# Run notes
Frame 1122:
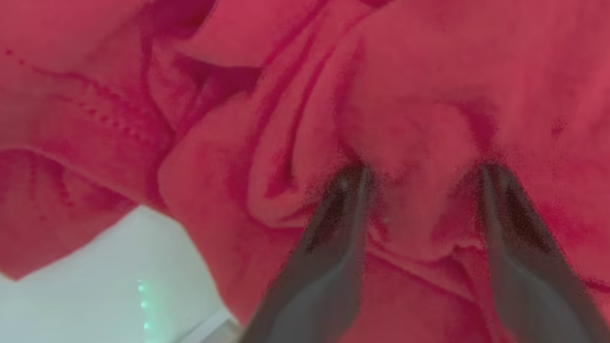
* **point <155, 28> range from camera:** 0.107 m.
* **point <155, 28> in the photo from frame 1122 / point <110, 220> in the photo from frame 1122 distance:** 0.040 m.
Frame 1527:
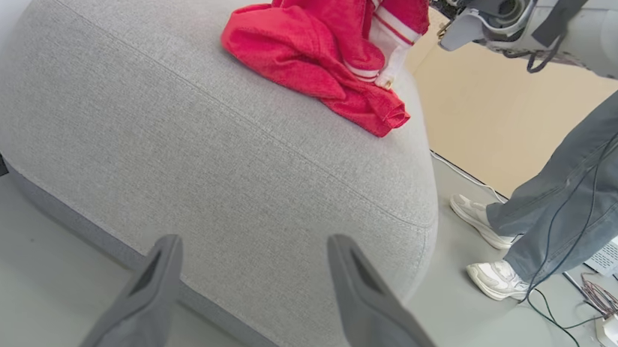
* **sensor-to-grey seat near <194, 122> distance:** 0.349 m.
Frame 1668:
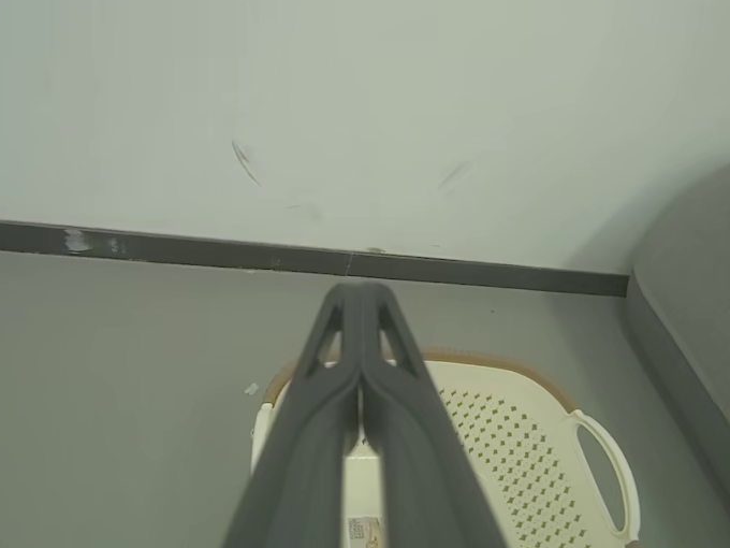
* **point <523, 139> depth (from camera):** 0.593 m.
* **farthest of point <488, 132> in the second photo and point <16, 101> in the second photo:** Point <488, 132> in the second photo.
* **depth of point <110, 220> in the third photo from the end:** 0.116 m.
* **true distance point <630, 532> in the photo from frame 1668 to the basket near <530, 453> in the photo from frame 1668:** 0.118 m.
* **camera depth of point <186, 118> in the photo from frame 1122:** 0.112 m.
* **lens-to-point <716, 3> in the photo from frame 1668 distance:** 0.485 m.
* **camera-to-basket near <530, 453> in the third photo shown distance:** 0.502 m.
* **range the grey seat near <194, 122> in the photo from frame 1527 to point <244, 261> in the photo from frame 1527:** 0.153 m.
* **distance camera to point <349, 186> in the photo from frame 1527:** 0.364 m.
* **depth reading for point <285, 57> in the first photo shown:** 0.103 m.
